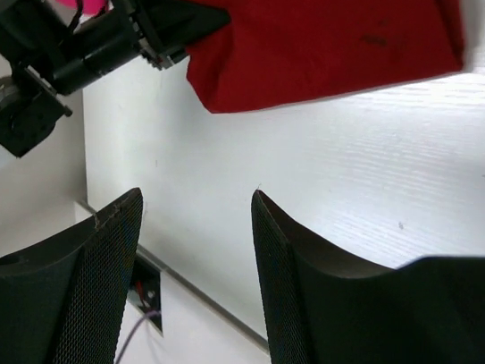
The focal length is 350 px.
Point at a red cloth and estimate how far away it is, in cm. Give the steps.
Pixel: (336, 16)
Edge pixels: (230, 23), (458, 5)
Apparent span = sqrt((458 - 230)^2 + (23 - 5)^2) = 229 px
Physical span: about 20.1 cm
Distance = focal length * physical span / apparent span = 350 * 20.1 / 229 = 30.7 cm
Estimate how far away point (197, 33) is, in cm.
37.1
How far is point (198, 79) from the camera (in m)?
0.411
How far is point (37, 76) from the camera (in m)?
0.343
